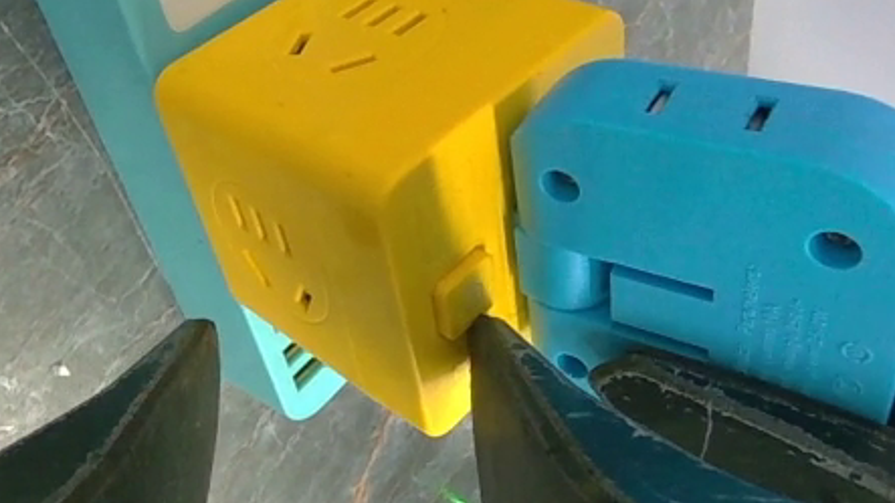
> Rejecting the object shown lower in the frame, which of the blue cube adapter at (732, 198) or the yellow socket cube at (346, 108) would be chosen? Answer in JSON.
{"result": "the yellow socket cube"}
> An arrow drawn on the photo from the blue cube adapter at (732, 198) to the yellow socket cube at (346, 108) points which way horizontally, left or right? Answer in JSON.
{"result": "left"}
> Exchanging the yellow socket cube at (346, 108) with the blue cube adapter at (732, 198), does the yellow socket cube at (346, 108) travel toward the image's right or left side? Answer in JSON.
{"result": "right"}
